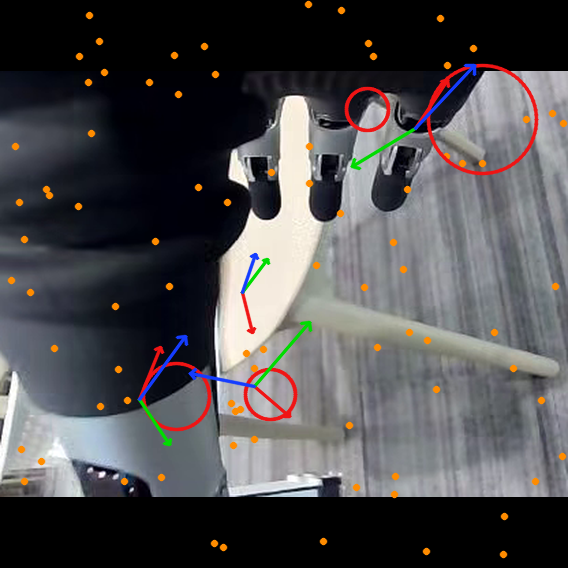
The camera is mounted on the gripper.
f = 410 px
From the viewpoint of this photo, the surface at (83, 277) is 5.1 cm away.
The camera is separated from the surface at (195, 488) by 8.1 cm.
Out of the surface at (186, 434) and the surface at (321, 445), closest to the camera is the surface at (186, 434).
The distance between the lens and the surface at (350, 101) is 7.9 cm.
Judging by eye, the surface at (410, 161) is 12.5 cm from the camera.
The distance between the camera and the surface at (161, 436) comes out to 7.2 cm.
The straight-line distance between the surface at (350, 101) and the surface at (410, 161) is 5.4 cm.
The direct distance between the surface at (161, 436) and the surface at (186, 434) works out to 0.4 cm.
